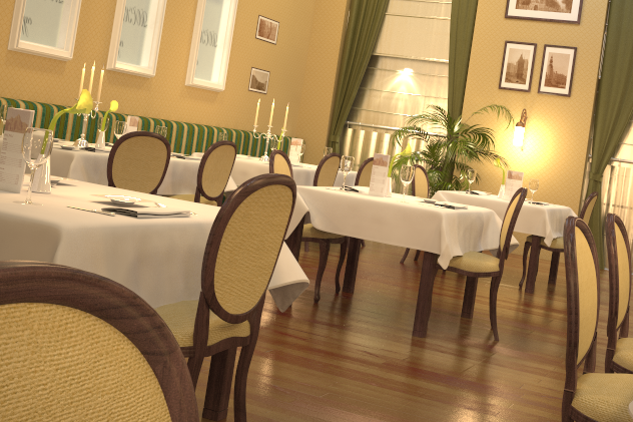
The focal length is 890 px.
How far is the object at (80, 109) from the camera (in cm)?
306.4
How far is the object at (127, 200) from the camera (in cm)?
304.4
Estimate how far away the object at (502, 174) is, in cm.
842.8
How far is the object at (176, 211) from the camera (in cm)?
310.0
